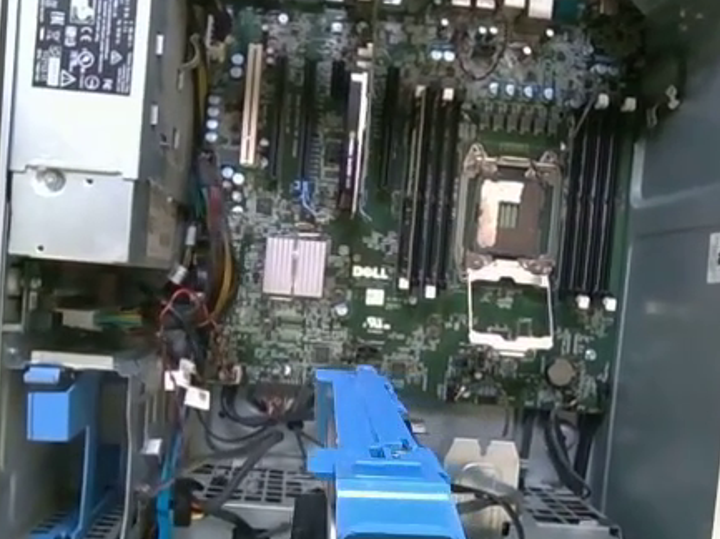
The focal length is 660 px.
1. How much distance separates the camera from the green motherboard @ column 451, row 210 in m? Return JSON.
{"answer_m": 0.505}
2. How much distance separates the camera from pixel column 662, row 132 in m? Return JSON.
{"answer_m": 0.497}
3. How much distance separates the camera from pixel column 107, row 135 in m? Return JSON.
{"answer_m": 0.340}
4. How much distance separates the camera from pixel column 263, row 371 in m? Return JSON.
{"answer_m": 0.493}
